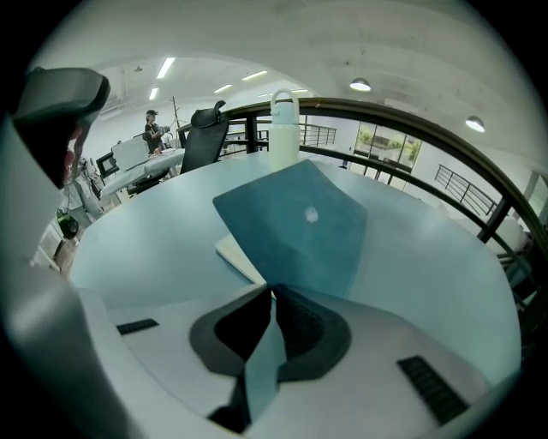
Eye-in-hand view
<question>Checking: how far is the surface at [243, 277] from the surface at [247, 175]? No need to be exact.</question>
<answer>Approximately 0.29 m.</answer>
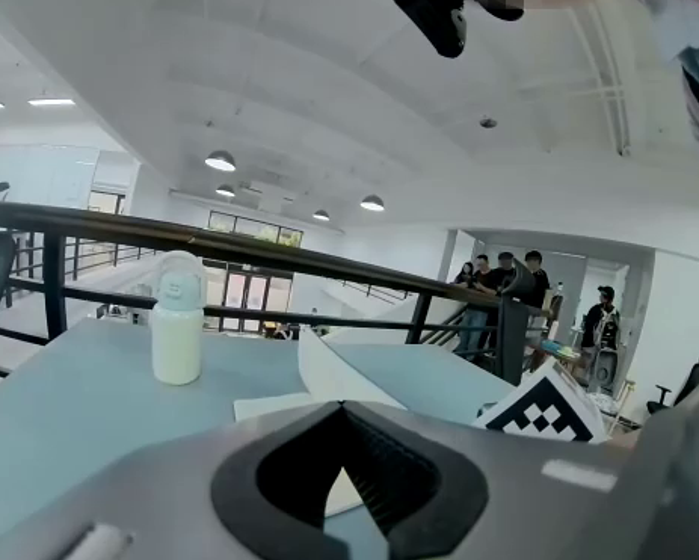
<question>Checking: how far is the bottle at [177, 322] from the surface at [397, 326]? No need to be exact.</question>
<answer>Approximately 0.87 m.</answer>
